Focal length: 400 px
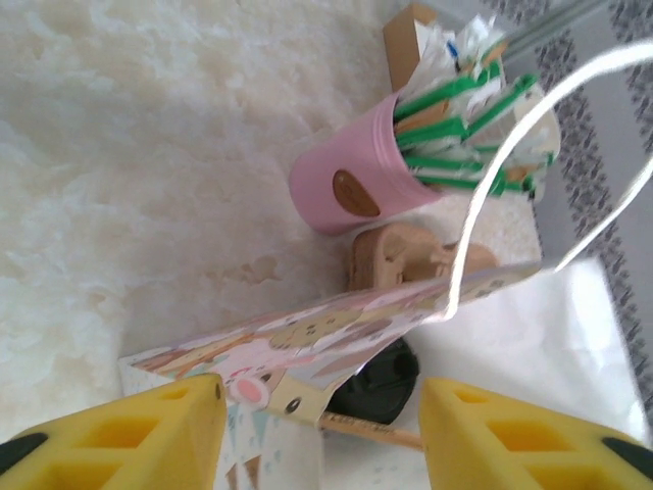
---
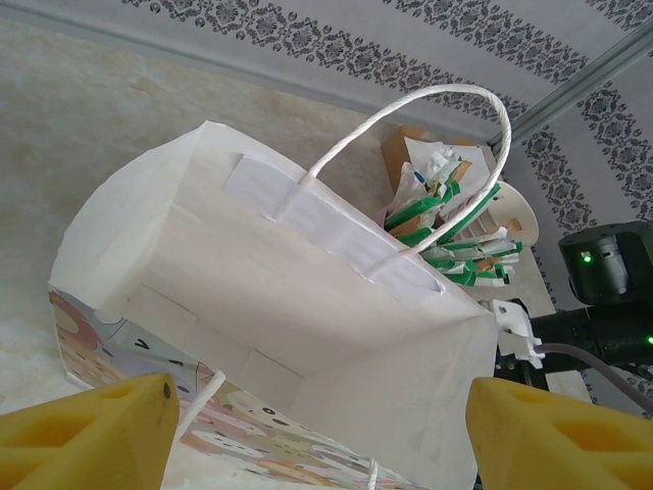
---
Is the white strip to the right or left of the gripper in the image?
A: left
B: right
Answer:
A
